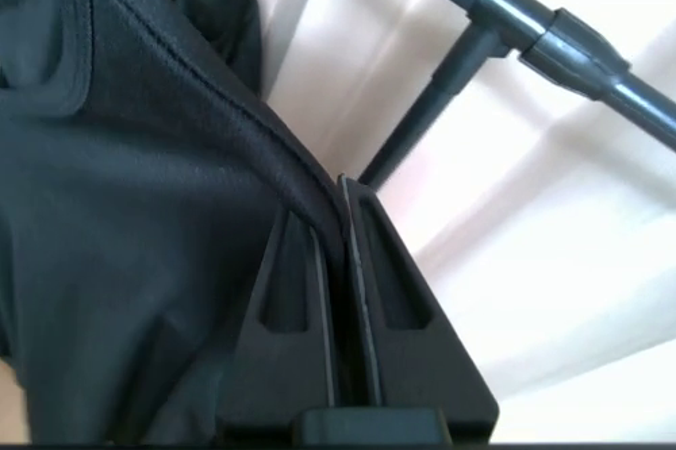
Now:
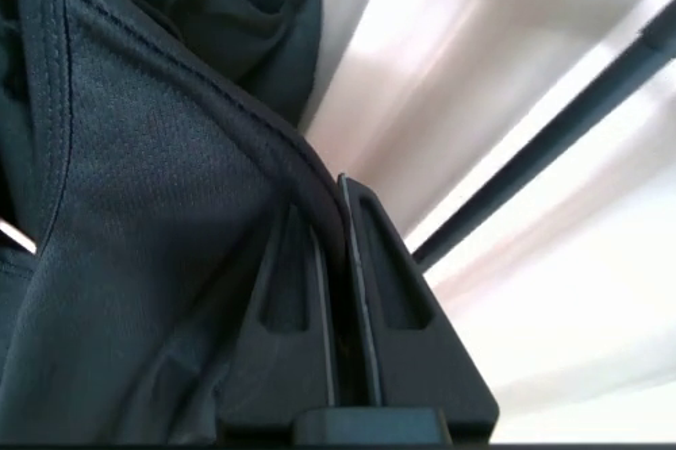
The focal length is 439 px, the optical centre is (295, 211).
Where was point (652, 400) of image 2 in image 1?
[560, 402]
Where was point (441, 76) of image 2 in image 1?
[362, 99]
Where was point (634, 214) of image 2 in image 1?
[530, 227]
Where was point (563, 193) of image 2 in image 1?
[472, 207]
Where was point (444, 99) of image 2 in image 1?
[366, 119]
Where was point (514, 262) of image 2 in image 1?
[439, 269]
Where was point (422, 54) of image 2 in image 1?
[346, 79]
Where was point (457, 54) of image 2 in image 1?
[374, 81]
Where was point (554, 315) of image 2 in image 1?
[476, 320]
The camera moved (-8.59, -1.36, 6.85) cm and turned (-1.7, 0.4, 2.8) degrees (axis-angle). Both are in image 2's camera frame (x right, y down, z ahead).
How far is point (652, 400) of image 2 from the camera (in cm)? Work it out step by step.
Same point in image 1: (560, 402)
Lens distortion: small
Corrected for the turn = (560, 402) rotated by (1.7, -0.4, -2.8) degrees = (561, 373)
Parallax in x = 561 - 652 = -91 px
Pixels from centre = 561 - 295 = 266 px
Depth = (focal length · move right - pixels from centre · move ahead) / parallax = (439 · (-8.59) - 266 · 6.85) / (-91) = (-3771.01 - 1822.1) / (-91) = -5593.11 / (-91) = 61.5 cm
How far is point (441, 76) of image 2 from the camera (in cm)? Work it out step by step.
Same point in image 1: (362, 99)
Lens distortion: small
Corrected for the turn = (362, 99) rotated by (1.7, -0.4, -2.8) degrees = (353, 82)
Parallax in x = 353 - 441 = -88 px
Pixels from centre = 353 - 295 = 58 px
Depth = (focal length · move right - pixels from centre · move ahead) / parallax = (439 · (-8.59) - 58 · 6.85) / (-88) = (-3771.01 - 397.3) / (-88) = -4168.31 / (-88) = 47.4 cm
